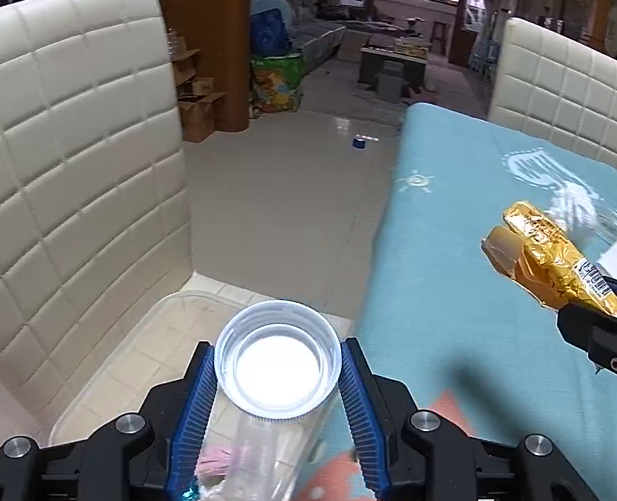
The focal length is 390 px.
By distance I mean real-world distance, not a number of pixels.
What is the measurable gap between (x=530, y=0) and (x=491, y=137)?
489.1 cm

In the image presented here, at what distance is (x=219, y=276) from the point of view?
4.364 feet

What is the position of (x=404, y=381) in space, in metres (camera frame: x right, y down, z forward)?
(0.055, 0.073, 0.205)

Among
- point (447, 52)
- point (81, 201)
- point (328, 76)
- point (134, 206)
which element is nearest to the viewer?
point (81, 201)

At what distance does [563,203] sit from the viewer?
1.083 feet

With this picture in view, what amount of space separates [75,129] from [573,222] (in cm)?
51.5

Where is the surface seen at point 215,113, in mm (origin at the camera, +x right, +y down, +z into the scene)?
(-549, -823, 2174)

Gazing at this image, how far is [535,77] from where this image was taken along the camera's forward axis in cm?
60.1

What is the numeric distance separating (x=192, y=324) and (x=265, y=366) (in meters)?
0.361

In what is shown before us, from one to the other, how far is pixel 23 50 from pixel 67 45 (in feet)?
0.178

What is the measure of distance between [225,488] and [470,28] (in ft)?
19.414

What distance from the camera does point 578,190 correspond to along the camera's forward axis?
326 mm

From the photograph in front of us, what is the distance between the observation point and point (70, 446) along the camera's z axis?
0.068 meters

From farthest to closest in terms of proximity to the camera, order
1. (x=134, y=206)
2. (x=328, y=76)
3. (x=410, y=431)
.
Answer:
(x=328, y=76), (x=134, y=206), (x=410, y=431)

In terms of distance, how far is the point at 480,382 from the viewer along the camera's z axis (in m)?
0.206

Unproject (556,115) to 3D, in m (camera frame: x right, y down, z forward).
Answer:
(0.499, -0.265, 0.625)

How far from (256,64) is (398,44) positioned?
1.354 m

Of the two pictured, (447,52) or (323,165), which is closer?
(323,165)

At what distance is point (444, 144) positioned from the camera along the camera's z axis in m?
0.476

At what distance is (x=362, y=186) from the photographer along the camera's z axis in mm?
1882

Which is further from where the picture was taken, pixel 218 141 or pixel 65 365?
pixel 218 141

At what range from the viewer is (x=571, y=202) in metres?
0.321

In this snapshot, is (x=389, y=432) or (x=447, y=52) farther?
(x=447, y=52)
